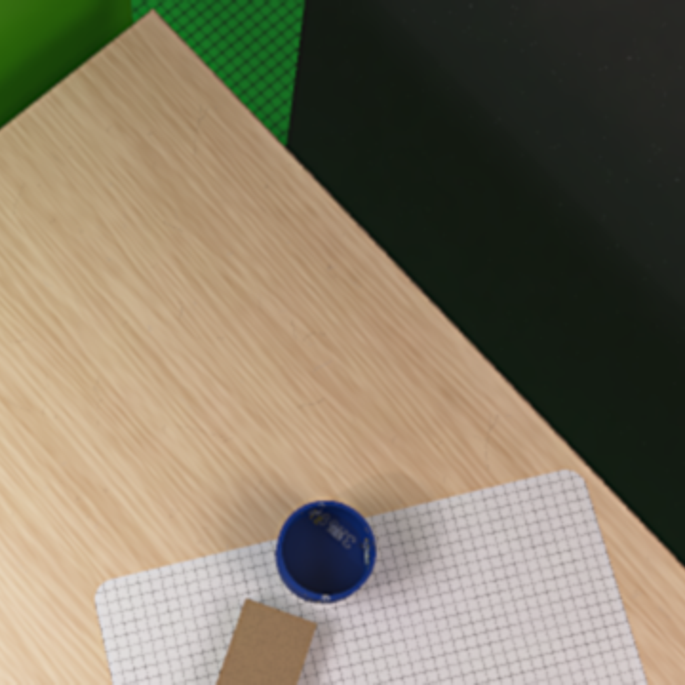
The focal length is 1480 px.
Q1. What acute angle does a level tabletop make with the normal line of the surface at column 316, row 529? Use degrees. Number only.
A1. 90

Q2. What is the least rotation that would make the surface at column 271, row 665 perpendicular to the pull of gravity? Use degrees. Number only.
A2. 0

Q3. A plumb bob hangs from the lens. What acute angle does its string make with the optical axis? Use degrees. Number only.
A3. 16

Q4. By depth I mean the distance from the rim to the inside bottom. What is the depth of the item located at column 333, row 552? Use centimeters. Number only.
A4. 3.7

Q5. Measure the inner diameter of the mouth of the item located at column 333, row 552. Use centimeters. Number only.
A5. 6.3

